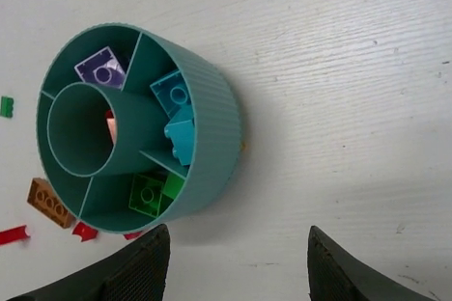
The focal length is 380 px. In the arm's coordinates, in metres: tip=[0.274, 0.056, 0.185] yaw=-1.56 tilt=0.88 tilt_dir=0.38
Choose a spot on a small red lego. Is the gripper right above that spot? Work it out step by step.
Small red lego: pixel (7, 236)
Spot straight below the gripper: (330, 195)
Error right in the picture ≈ -0.374 m
Error up in the picture ≈ -0.066 m
Picture right, in the arm's axes = (cos(yaw), sin(yaw)) = (cos(-1.56), sin(-1.56)) = (0.011, -1.000)
Picture up, in the arm's axes = (-sin(yaw), cos(yaw)) = (1.000, 0.011)
Move = error right × picture right + error up × picture up = -0.374 × (0.011, -1.000) + (-0.066) × (1.000, 0.011) = (-0.070, 0.373) m
Goal = tip + move = (0.274, 0.056) + (-0.070, 0.373) = (0.204, 0.429) m
Length of the move = √((-0.070)² + 0.373²) = 0.380 m
Lined up (within 0.02 m)? 0.380 ≥ 0.02, so no
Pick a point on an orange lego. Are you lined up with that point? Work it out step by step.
Orange lego: pixel (43, 200)
Spot straight below the gripper: (330, 195)
Error right in the picture ≈ -0.321 m
Error up in the picture ≈ -0.021 m
Picture right, in the arm's axes = (cos(yaw), sin(yaw)) = (cos(-1.56), sin(-1.56)) = (0.011, -1.000)
Picture up, in the arm's axes = (-sin(yaw), cos(yaw)) = (1.000, 0.011)
Move = error right × picture right + error up × picture up = -0.321 × (0.011, -1.000) + (-0.021) × (1.000, 0.011) = (-0.025, 0.321) m
Goal = tip + move = (0.274, 0.056) + (-0.025, 0.321) = (0.249, 0.377) m
Length of the move = √((-0.025)² + 0.321²) = 0.322 m
Lined up (within 0.02 m)? 0.322 ≥ 0.02, so no
